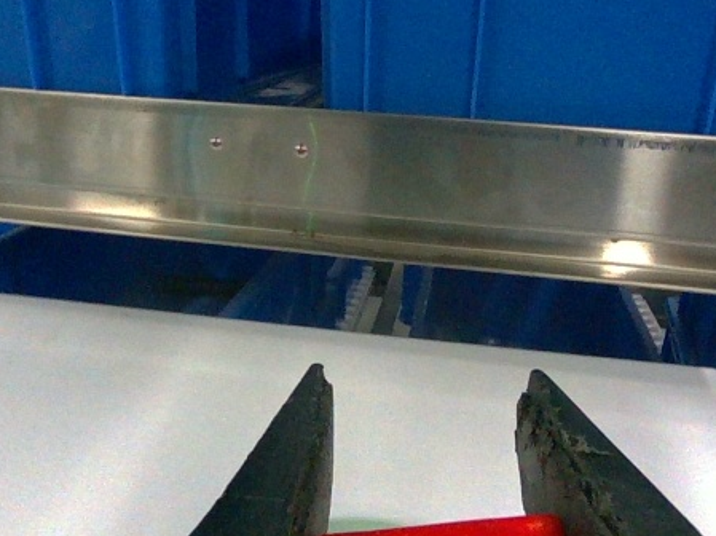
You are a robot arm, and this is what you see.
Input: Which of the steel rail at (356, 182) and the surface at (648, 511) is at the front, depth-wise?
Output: It looks like the surface at (648, 511) is nearer.
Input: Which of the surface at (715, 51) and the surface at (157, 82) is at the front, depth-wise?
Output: It looks like the surface at (715, 51) is nearer.
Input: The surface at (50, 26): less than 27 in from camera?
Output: yes
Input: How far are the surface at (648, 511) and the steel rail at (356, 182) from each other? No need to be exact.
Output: About 14 in.
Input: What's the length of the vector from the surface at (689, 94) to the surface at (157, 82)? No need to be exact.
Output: Just about 13 in.
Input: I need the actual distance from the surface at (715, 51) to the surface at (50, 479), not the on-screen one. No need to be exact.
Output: Straight line: 18 in.
